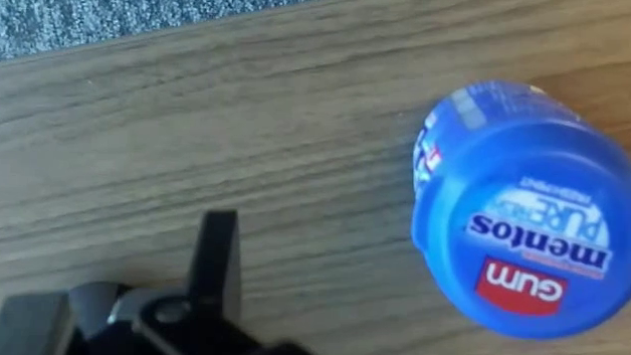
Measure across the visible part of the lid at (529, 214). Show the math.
Actual size ≈ 5.2 cm
Opposite edges: (511, 335), (544, 123)
Size in pixels = √((544 − 511)² + (335 − 123)²) = 215 px
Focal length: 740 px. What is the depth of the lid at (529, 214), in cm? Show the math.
Distance = focal length × actual size / size in pixels = 740 × 5.2 / 215 = 17.9 cm
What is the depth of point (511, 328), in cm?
17.9
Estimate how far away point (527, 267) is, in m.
0.17
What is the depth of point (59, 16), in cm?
105.3
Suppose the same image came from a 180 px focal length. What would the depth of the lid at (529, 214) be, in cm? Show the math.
Distance = focal length × actual size / size in pixels = 180 × 5.2 / 215 = 4.4 cm
